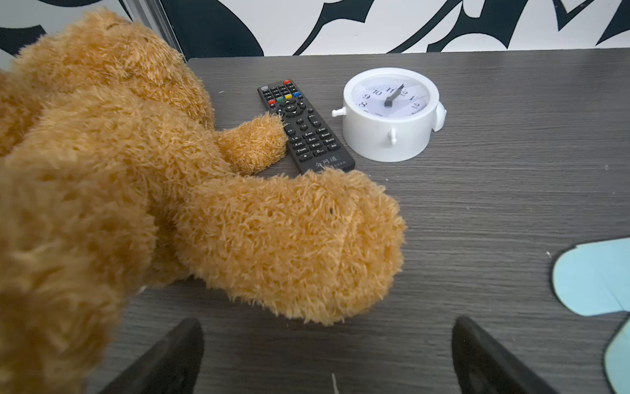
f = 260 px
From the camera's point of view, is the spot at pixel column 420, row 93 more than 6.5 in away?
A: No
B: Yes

B: Yes

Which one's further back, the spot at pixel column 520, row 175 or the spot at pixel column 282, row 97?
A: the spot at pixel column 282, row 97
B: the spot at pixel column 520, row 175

A: the spot at pixel column 282, row 97

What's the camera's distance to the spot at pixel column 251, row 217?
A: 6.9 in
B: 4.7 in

B: 4.7 in

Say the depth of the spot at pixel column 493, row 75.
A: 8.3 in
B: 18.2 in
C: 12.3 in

C: 12.3 in

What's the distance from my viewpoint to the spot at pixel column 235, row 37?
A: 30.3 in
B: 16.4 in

B: 16.4 in

